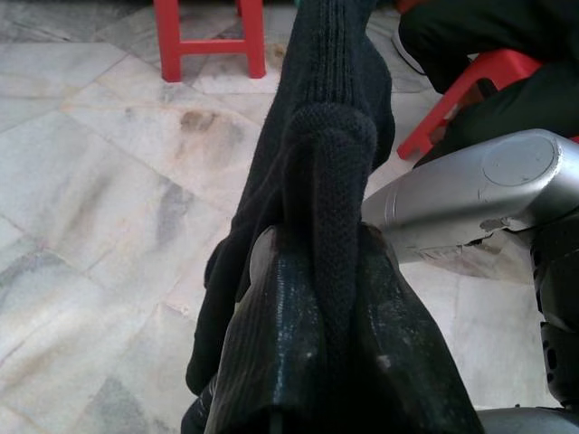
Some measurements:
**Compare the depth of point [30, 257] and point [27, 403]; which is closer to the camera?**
Point [27, 403]

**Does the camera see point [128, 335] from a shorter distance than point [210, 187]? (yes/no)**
Yes

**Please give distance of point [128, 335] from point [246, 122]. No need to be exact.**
Around 67cm

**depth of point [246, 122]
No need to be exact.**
Around 112cm

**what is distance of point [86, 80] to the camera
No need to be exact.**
Around 112cm

